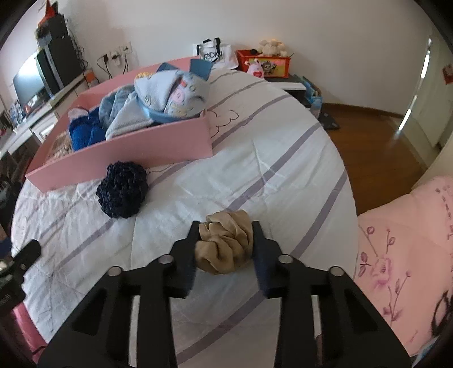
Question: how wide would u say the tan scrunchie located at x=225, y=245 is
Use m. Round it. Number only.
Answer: 0.03

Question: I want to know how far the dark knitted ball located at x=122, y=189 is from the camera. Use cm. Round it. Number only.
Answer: 11

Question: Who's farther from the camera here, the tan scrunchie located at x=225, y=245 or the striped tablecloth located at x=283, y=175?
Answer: striped tablecloth

